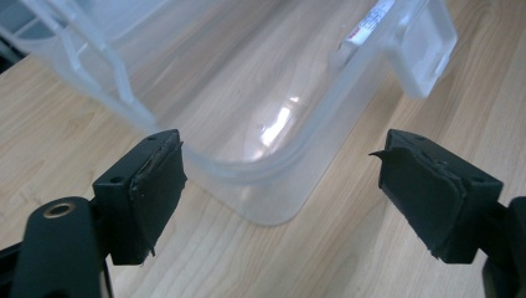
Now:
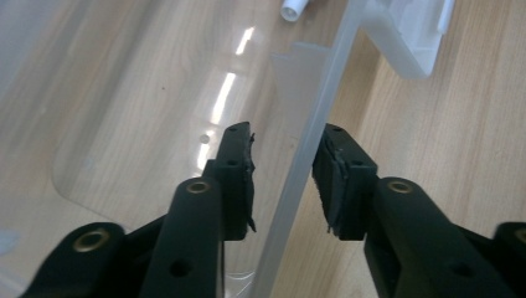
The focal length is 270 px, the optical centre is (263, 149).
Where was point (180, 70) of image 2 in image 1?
[253, 83]
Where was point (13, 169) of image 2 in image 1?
[116, 122]
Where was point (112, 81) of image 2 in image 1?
[203, 81]
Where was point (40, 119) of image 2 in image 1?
[146, 95]
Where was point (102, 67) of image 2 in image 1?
[199, 72]
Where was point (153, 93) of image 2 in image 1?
[230, 93]
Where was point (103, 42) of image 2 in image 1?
[204, 58]
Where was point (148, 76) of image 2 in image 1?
[229, 82]
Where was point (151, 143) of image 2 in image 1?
[220, 123]
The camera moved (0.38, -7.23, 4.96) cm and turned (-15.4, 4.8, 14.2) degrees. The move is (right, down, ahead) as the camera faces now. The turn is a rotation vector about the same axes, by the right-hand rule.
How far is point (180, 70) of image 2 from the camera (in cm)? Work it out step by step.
Match in image 1: (253, 83)
Lens distortion: small
With the camera's turn undone = (253, 83) rotated by (15.4, -4.8, -14.2) degrees = (200, 6)
Parallax in y = 6 - 70 = -64 px
Pixels from centre = 6 - 149 = -143 px
Depth = (focal length * move down - pixels from centre * move ahead) / parallax = (270 * (-7.23) - (-143) * 4.96) / (-64) = (-1952.1 - (-709.28)) / (-64) = -1242.82 / (-64) = 19.4 cm
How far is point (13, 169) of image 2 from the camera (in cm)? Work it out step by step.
Match in image 1: (116, 122)
Lens distortion: small
With the camera's turn undone = (116, 122) rotated by (15.4, -4.8, -14.2) degrees = (65, 87)
Parallax in y = 87 - 169 = -82 px
Pixels from centre = 87 - 149 = -62 px
Depth = (focal length * move down - pixels from centre * move ahead) / parallax = (270 * (-7.23) - (-62) * 4.96) / (-82) = (-1952.1 - (-307.52)) / (-82) = -1644.58 / (-82) = 20.1 cm
